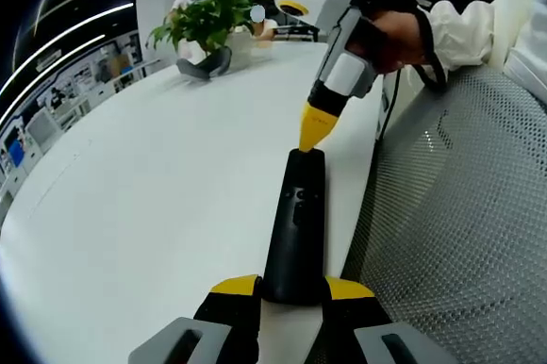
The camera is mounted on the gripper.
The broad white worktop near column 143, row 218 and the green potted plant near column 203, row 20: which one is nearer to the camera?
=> The broad white worktop.
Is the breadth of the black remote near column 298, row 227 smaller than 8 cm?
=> Yep.
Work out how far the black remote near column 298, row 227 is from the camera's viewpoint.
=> Approx. 5.2 in.
